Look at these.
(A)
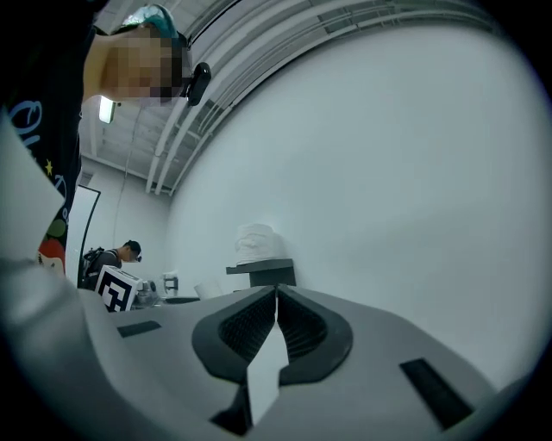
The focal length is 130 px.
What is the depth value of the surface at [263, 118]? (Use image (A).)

About 640 mm.

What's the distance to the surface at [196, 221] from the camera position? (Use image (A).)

About 845 mm.

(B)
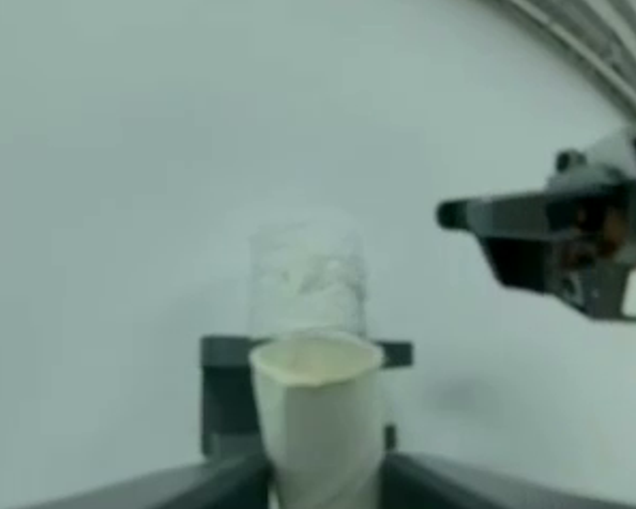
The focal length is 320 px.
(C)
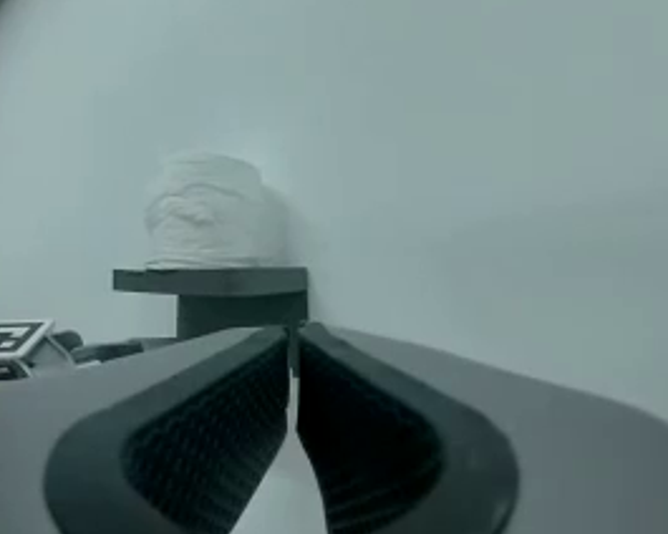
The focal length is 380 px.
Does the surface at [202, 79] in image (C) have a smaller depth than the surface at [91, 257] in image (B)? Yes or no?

No.

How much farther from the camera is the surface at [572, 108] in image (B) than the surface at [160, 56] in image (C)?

451 mm.

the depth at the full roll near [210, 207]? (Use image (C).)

About 301 mm.

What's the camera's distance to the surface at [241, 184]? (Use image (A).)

About 577 mm.

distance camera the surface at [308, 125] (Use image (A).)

About 416 mm.

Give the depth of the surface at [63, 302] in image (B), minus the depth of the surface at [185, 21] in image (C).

-203 mm.

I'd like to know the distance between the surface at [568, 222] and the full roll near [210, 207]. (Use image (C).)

About 275 mm.

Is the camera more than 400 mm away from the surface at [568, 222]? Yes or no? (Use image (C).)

No.

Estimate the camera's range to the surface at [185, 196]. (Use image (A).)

About 1283 mm.

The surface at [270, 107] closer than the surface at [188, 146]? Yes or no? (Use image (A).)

Yes.

